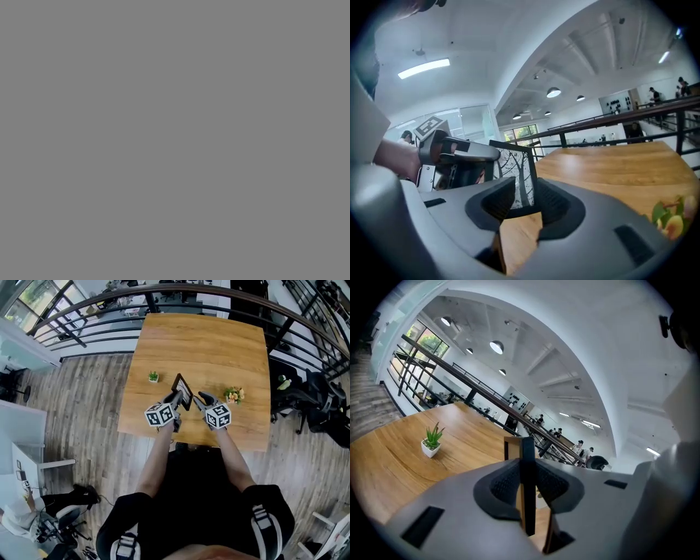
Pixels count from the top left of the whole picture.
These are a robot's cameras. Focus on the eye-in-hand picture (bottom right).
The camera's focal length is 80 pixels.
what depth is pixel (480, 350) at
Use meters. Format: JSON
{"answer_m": 3.953}
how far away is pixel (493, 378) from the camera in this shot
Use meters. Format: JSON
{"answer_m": 5.203}
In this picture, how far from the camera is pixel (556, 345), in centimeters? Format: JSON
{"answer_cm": 93.5}
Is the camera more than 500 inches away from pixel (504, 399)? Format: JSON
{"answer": false}
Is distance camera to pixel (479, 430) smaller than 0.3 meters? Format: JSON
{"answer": false}
